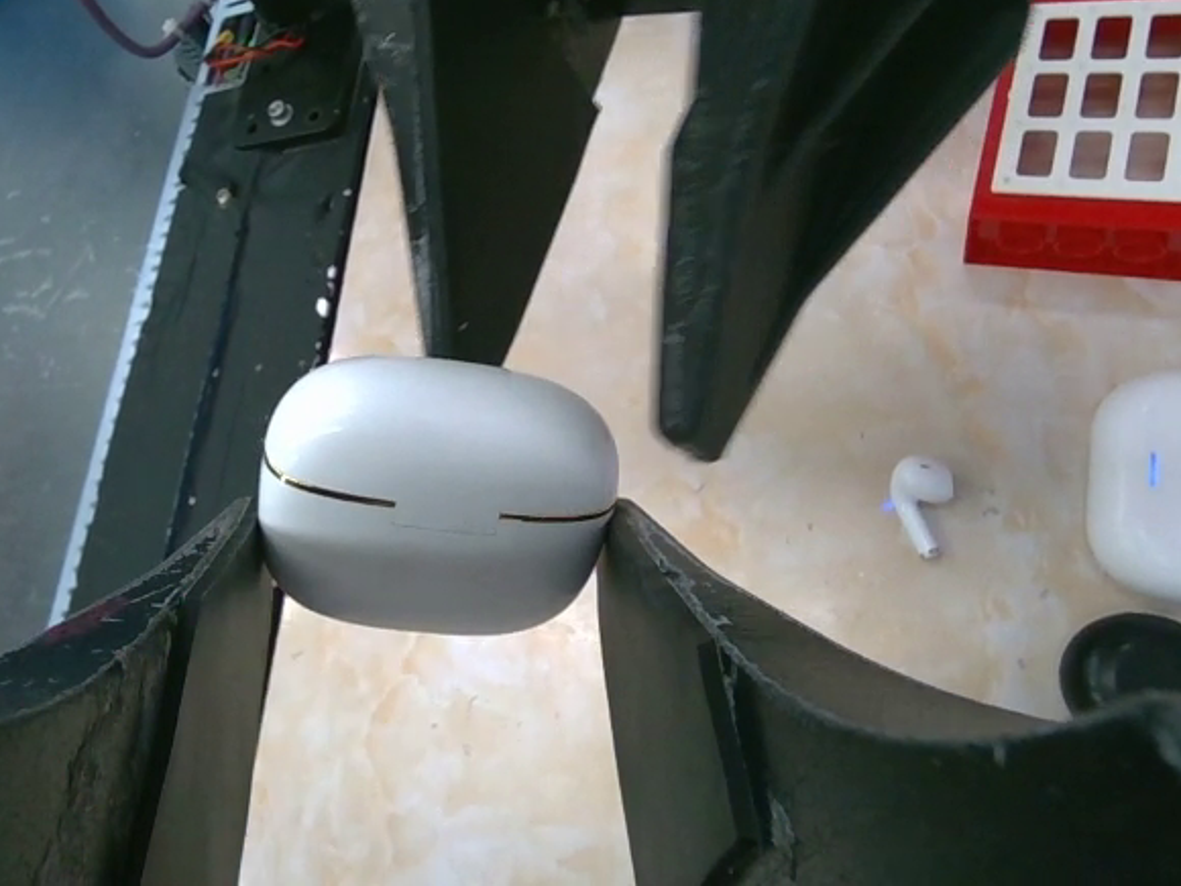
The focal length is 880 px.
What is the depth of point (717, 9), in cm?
9.5
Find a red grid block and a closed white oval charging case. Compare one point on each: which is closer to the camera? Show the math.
Red grid block: pixel (1118, 123), depth ≈ 26.7 cm
Closed white oval charging case: pixel (436, 495), depth ≈ 12.3 cm
Compare the depths: 12.3 < 26.7
Answer: closed white oval charging case
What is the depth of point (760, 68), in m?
0.094
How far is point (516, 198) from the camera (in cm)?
14.7
